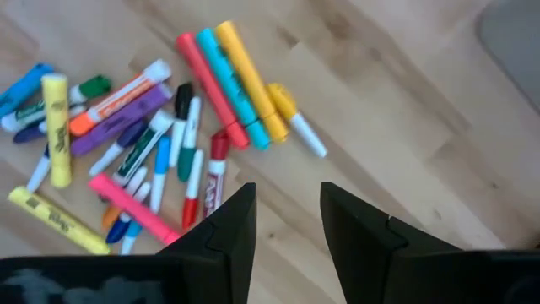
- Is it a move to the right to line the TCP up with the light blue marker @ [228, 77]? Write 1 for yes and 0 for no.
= 0
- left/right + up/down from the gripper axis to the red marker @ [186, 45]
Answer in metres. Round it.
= left 0.09; up 0.06
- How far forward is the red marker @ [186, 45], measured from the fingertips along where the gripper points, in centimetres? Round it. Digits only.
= 17
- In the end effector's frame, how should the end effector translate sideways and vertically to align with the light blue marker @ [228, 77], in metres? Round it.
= left 0.05; up 0.03
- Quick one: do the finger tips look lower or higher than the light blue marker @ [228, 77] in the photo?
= lower
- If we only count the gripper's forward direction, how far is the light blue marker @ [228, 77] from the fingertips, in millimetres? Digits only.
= 165
